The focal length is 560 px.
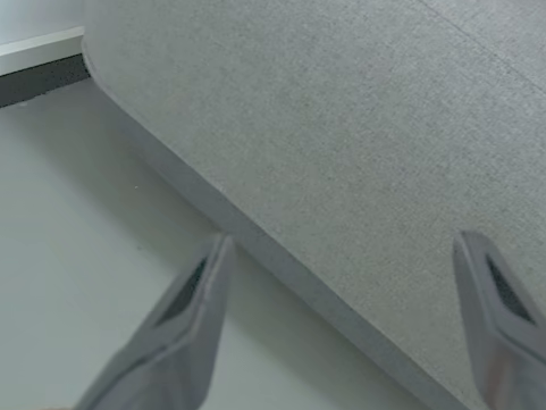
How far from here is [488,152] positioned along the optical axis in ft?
1.053

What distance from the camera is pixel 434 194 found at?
344mm

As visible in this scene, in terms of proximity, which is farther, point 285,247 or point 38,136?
point 38,136

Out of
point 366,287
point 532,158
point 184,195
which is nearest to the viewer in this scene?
point 532,158

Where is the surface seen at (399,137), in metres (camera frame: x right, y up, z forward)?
(0.079, 0.042, 0.345)

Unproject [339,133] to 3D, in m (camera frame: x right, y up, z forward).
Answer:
(0.044, 0.047, 0.367)

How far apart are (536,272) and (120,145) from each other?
0.421 metres

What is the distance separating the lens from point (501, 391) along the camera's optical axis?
8.4 cm

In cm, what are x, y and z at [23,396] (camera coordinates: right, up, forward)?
(-17.2, -13.3, 40.5)

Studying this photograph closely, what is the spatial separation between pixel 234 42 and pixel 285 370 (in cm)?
27.2

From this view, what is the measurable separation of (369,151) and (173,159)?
0.197 m

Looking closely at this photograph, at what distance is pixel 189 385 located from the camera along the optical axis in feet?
0.300

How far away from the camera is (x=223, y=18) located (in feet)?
1.269

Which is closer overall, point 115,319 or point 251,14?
point 251,14

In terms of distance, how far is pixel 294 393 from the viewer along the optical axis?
18.47 inches

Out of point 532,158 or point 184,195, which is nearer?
point 532,158

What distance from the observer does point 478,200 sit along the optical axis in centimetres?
32.9

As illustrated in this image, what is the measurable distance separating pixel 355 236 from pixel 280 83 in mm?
118

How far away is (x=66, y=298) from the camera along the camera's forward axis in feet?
1.524

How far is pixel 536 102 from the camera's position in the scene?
313mm

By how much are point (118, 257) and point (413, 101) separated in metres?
0.297

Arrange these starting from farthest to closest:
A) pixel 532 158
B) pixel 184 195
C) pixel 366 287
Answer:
pixel 184 195 > pixel 366 287 > pixel 532 158

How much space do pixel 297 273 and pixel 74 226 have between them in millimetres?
205
